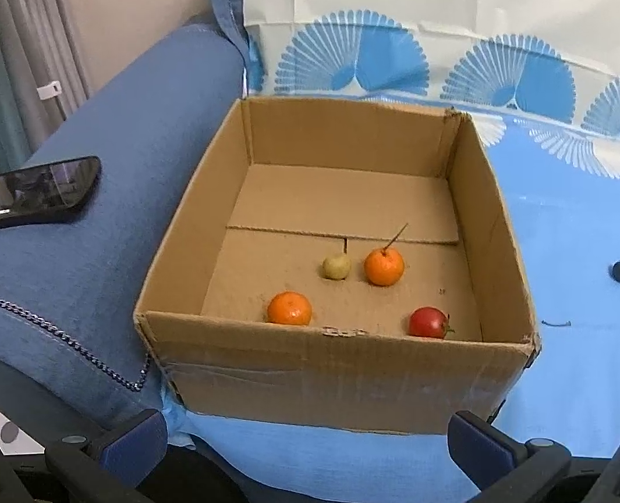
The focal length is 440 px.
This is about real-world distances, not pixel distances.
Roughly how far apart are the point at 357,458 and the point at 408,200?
1.022 feet

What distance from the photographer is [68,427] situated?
299 millimetres

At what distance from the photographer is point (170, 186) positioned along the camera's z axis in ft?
1.389

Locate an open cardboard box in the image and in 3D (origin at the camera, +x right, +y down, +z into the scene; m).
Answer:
(322,375), at (0.009, 0.087, 0.294)

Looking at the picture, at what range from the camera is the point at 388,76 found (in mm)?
713

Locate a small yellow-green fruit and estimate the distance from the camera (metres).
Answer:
(336, 266), 0.424 metres

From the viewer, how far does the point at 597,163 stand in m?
0.631

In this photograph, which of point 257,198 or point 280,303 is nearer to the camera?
point 280,303

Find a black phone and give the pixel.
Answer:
(26,193)

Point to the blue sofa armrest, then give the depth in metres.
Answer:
[78,282], 0.296 metres

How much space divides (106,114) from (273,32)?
0.357 meters

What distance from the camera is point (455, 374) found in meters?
0.274

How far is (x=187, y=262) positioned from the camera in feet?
1.215

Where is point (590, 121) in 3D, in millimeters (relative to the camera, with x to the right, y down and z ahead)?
(542, -275, 693)

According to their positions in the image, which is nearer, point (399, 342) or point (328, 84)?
point (399, 342)

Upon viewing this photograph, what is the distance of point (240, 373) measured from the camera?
0.304 meters

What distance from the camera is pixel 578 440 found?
1.041ft

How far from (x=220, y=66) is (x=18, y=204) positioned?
41.0 cm

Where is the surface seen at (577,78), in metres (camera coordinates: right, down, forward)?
(0.494, -0.343, 0.653)

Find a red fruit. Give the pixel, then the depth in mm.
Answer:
(429,323), 358 mm

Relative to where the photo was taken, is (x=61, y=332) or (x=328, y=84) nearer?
(x=61, y=332)

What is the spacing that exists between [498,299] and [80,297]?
0.336m
